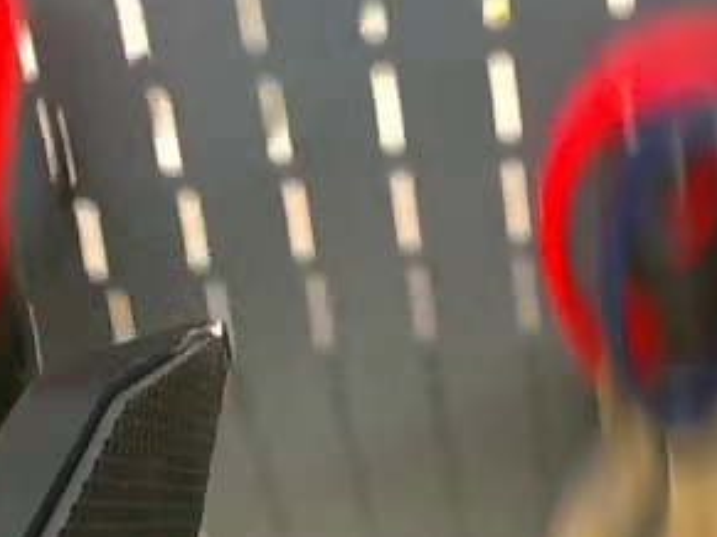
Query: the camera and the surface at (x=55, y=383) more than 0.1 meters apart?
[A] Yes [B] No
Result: [B]
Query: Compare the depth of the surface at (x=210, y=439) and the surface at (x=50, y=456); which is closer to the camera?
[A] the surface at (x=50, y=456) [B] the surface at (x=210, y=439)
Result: [A]
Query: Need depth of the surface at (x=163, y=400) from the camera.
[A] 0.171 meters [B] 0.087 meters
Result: [B]
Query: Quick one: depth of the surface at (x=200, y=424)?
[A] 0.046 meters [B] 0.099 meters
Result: [B]
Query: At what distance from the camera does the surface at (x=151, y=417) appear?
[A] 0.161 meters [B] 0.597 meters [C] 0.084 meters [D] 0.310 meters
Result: [C]
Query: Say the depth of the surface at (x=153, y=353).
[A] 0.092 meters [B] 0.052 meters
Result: [A]
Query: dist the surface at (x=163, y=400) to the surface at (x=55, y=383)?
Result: 0.009 meters
